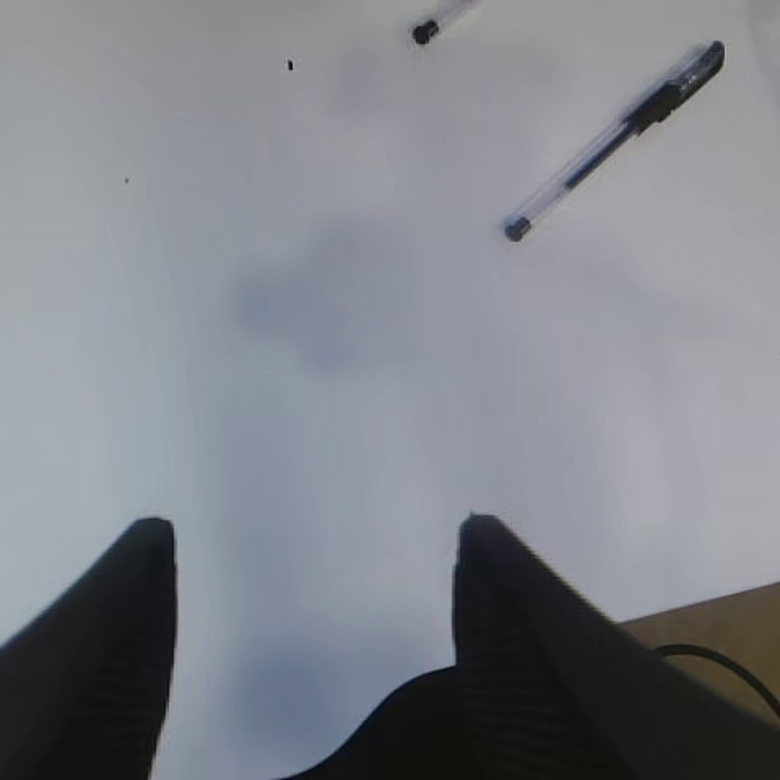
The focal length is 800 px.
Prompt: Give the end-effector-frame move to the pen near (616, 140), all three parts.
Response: Right 144 millimeters, then up 35 millimeters, then forward 294 millimeters.

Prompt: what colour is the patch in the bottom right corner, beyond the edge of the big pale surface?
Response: it's brown.

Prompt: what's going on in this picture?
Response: a dark two-fingered gripper is held over a white surface with a couple of clear and black pens on it.

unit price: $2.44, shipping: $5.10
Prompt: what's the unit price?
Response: $2.44

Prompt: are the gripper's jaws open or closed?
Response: open

